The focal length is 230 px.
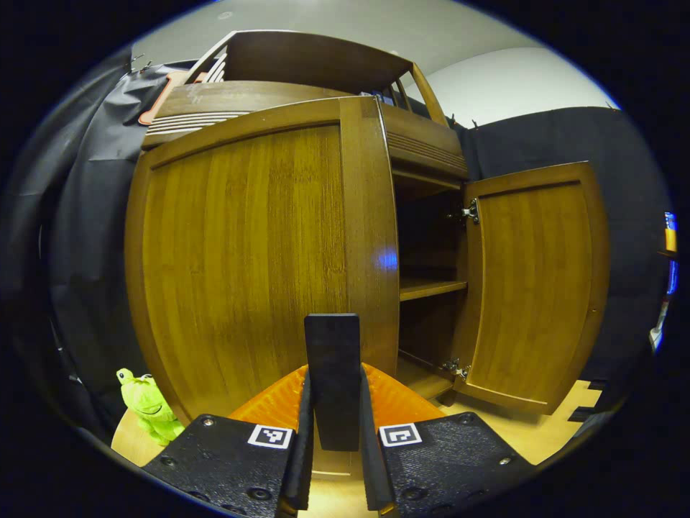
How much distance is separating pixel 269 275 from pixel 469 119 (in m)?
1.550

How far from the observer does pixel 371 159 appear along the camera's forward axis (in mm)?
144

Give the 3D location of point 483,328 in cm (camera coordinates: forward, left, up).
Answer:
(36.4, -26.6, -14.8)

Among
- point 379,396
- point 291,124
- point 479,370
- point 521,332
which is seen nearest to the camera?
point 379,396

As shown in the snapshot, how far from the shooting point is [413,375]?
0.498 meters

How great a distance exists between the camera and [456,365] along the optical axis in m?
0.413

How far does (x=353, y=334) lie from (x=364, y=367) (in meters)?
0.034

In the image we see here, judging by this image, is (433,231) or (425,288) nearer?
(425,288)

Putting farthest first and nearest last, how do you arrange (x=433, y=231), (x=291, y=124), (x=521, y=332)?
(x=433, y=231) → (x=521, y=332) → (x=291, y=124)

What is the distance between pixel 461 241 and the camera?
41.5 centimetres

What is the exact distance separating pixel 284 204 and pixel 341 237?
46 mm

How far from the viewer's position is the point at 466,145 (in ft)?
3.210

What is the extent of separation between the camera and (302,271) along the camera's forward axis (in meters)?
0.147

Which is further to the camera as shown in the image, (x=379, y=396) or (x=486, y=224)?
(x=486, y=224)

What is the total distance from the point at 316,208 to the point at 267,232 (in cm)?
3.8

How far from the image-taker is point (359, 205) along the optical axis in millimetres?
144

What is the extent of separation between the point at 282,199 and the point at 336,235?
4.7 centimetres

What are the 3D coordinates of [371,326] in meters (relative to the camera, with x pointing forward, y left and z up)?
(0.143, -0.018, -0.050)

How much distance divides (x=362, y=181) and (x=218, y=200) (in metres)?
0.104

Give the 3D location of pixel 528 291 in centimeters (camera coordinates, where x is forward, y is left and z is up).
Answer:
(28.6, -30.4, -5.9)

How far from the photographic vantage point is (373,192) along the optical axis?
0.474 feet

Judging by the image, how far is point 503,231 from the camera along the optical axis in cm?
32.8
